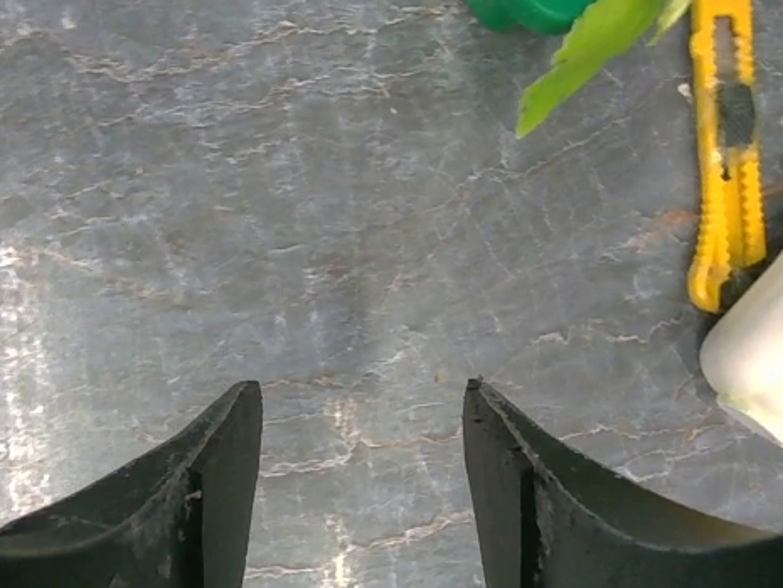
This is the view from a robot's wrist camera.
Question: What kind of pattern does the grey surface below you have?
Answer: Irregular stone-like veins and cracks

Question: How much left-right adjustment before the fingers are lined up with the yellow utility knife near <728, 133>? Answer in cm. Leave out the unit. Count left as positive.
Answer: -13.8

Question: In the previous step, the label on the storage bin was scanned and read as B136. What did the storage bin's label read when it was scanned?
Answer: The storage bin's label read B136.

Question: distance camera the yellow utility knife near <728, 133>
Answer in cm. Leave out the unit.
Answer: 24.5

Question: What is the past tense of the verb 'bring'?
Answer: Brought

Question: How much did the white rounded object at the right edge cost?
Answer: Can't tell from the photo.

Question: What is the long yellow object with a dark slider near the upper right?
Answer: It is a utility knife with a yellow handle.

